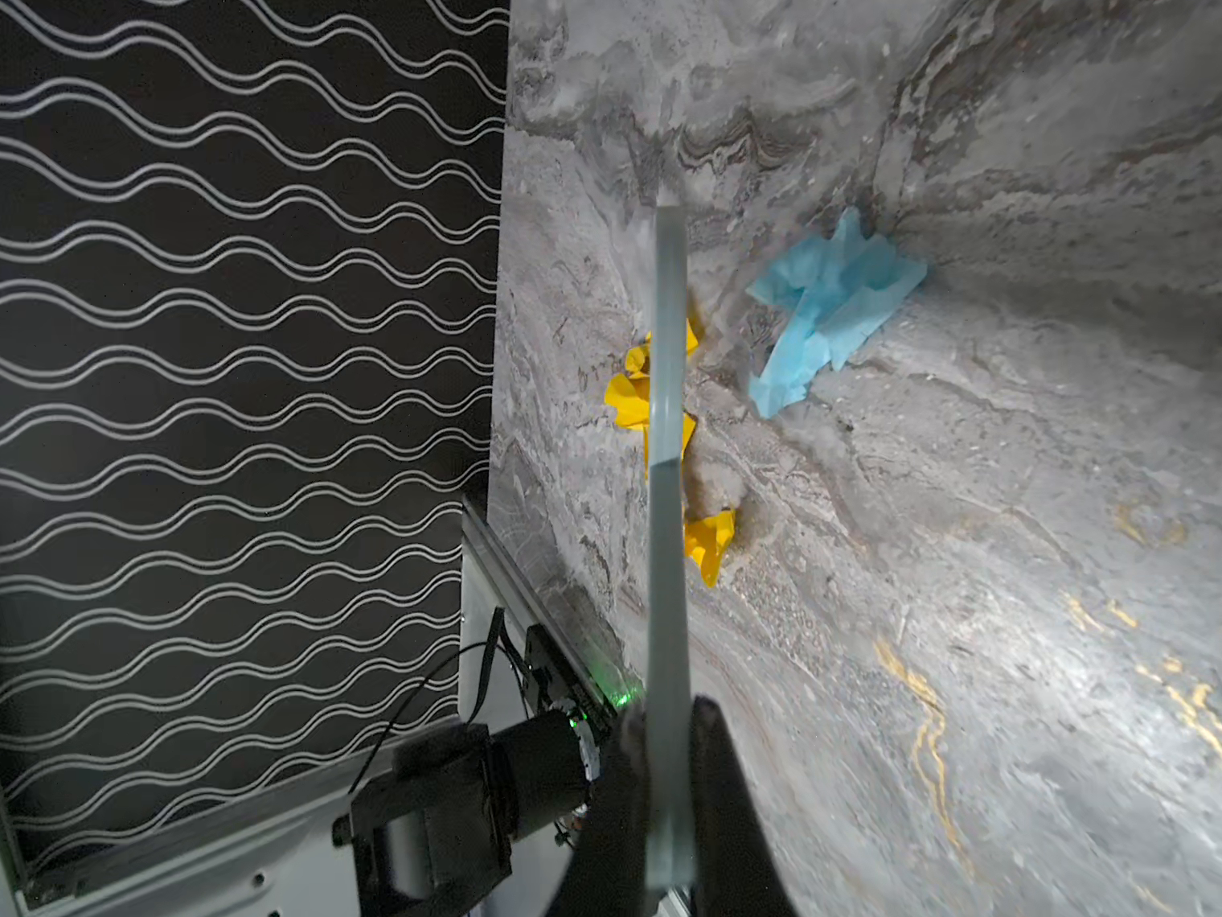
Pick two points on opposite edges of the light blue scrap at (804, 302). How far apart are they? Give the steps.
Actual size: about 4.2 cm
Endpoints: (768, 269), (855, 350)
Apparent size = sqrt((855 - 768)^2 + (350 - 269)^2) = 119 px
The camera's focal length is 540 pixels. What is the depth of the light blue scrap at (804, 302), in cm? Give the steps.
Depth = focal length * actual size / apparent size = 540 * 4.2 / 119 = 19.1 cm
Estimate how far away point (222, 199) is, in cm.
41.0
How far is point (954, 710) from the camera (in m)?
0.182
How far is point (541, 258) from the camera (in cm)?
41.3
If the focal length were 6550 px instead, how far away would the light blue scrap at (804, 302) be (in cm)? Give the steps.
Depth = focal length * actual size / apparent size = 6550 * 4.2 / 119 = 231.2 cm
